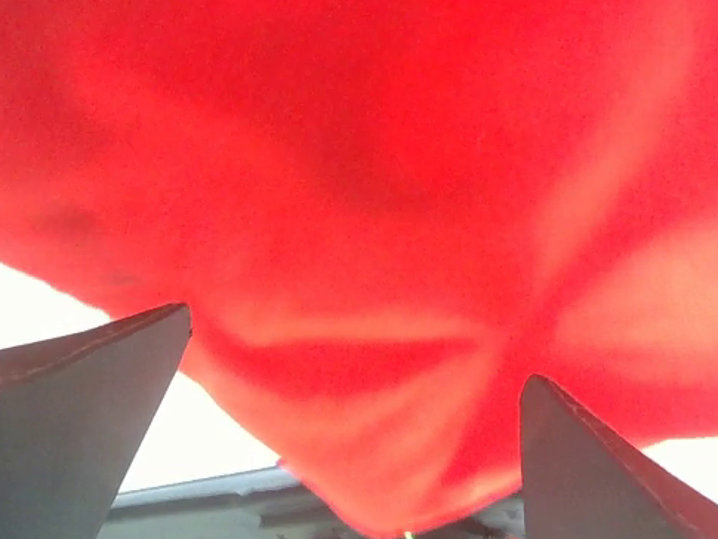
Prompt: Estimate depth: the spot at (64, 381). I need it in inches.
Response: approximately 3.5 inches

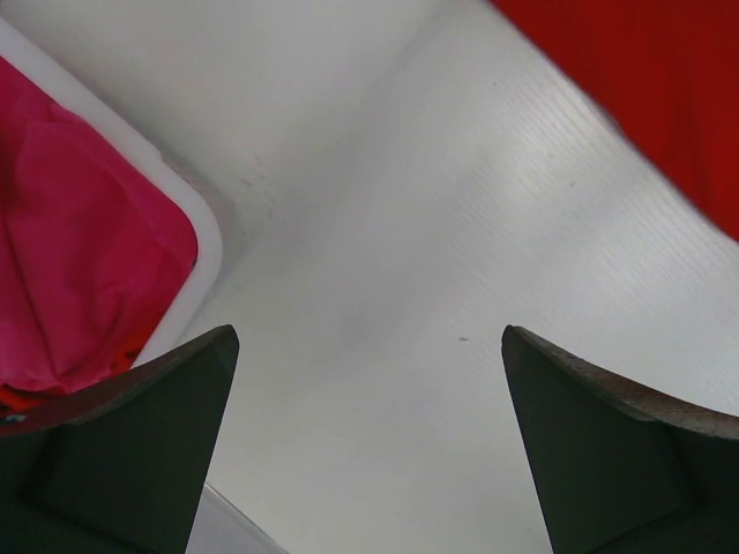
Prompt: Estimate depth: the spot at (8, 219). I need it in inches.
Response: approximately 9.4 inches

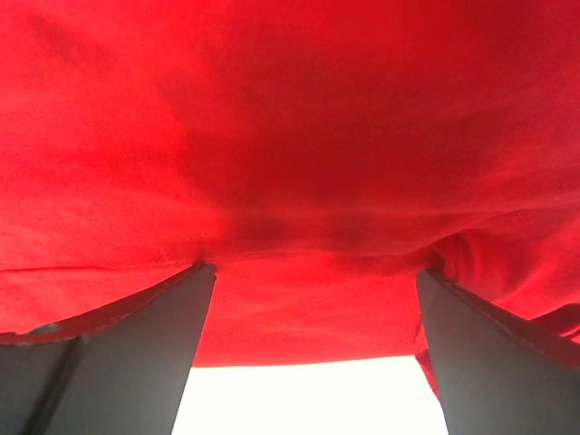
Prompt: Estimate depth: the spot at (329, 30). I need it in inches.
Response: approximately 3.5 inches

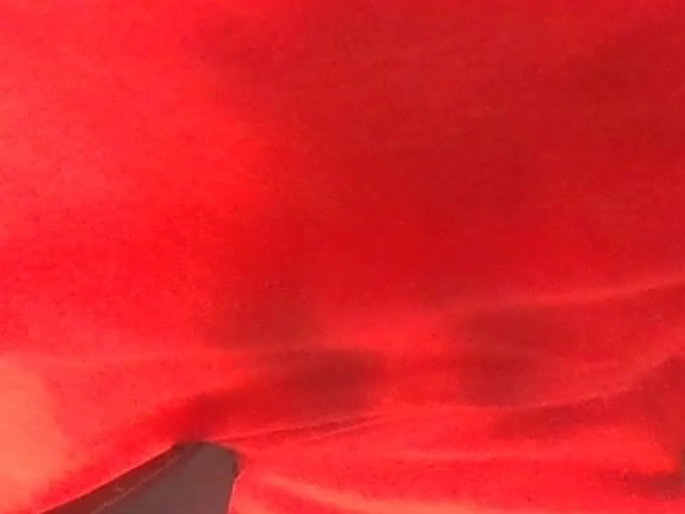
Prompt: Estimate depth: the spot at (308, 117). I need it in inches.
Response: approximately 4.6 inches

